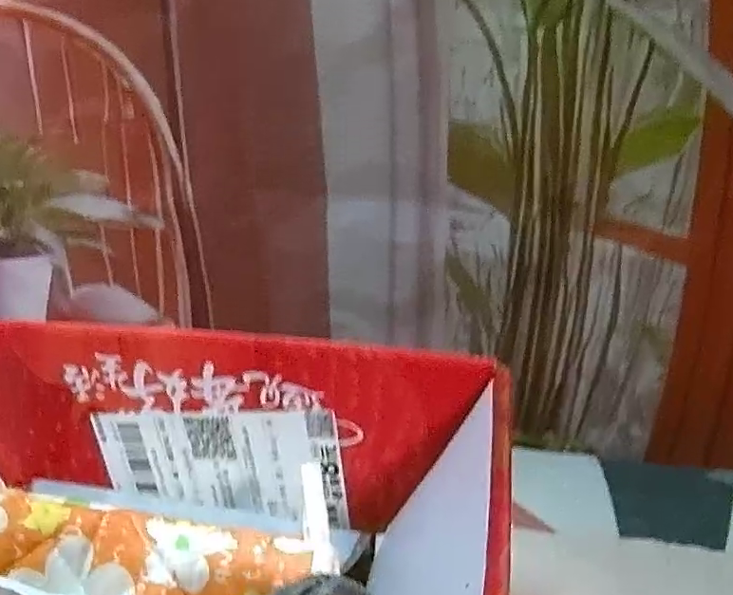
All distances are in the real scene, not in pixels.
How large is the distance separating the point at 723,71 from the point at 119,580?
1.633 ft

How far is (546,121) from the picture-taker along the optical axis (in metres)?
0.497

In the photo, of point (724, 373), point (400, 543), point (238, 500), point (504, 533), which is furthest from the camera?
point (724, 373)

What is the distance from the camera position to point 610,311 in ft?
1.777

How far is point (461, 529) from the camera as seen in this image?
0.245 m

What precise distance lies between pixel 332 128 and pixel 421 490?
12.04 inches

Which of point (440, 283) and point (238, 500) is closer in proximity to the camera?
point (238, 500)

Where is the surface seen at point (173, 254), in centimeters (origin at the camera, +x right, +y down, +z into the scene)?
(-16.5, -4.0, 60.5)

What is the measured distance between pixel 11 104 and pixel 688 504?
0.612 meters

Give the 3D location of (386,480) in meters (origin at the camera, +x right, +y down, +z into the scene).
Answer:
(0.011, 0.086, 0.333)

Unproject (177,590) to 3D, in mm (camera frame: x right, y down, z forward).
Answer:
(-68, 108, 239)

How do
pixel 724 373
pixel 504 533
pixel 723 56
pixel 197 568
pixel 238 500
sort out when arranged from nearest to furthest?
pixel 504 533 < pixel 197 568 < pixel 238 500 < pixel 723 56 < pixel 724 373

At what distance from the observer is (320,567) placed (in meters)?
0.242

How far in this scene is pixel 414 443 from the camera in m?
0.324

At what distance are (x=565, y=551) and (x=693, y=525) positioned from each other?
10.0cm

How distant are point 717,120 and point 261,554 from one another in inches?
17.29

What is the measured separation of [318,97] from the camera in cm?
52.3

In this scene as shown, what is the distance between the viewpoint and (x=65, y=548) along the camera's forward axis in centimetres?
24.5

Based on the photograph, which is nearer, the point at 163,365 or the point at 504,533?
the point at 504,533

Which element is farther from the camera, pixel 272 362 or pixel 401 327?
pixel 401 327

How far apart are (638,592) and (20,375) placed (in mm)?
359

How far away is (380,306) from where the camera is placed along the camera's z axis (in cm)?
59.2

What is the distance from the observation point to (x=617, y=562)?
372 mm
